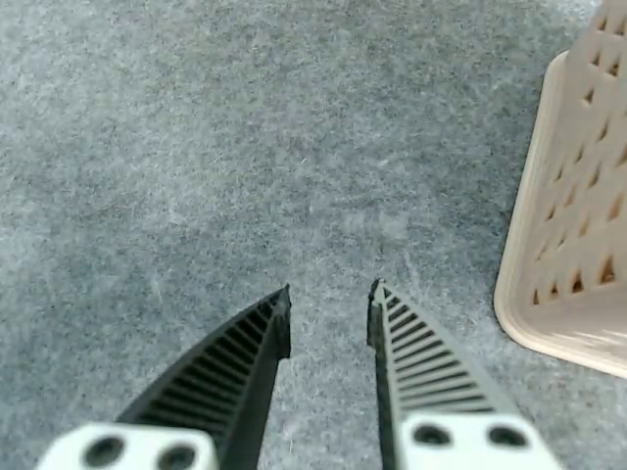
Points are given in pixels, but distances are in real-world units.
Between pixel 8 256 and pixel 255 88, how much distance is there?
14.6 cm

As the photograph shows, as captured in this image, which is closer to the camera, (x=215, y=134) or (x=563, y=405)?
(x=563, y=405)

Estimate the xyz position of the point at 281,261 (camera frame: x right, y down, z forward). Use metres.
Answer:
(-0.015, 0.013, 0.199)

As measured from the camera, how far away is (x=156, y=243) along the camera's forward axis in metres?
0.21

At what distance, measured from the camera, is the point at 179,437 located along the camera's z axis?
75mm

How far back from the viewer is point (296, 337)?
188 mm

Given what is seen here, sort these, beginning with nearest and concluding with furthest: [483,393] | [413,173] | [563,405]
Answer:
[483,393]
[563,405]
[413,173]

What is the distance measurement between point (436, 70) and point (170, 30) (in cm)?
14.6

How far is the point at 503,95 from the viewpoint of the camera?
214 millimetres

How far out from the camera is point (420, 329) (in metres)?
0.11

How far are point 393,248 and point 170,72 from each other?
5.95 inches

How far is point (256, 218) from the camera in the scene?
207 millimetres

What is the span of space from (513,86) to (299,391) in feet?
0.57

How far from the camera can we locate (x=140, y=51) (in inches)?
9.63

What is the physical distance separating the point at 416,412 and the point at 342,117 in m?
0.16

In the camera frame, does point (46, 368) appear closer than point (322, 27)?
Yes

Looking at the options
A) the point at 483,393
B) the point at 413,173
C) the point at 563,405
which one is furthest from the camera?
the point at 413,173

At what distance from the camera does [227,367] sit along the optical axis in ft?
0.33

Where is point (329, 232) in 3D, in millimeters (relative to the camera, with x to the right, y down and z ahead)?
(7, -1, 202)

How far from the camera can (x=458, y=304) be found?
18.6 cm

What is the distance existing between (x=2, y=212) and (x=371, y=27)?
210 mm

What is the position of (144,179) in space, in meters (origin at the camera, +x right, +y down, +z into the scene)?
(-0.084, -0.027, 0.219)

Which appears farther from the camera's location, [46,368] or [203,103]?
[203,103]
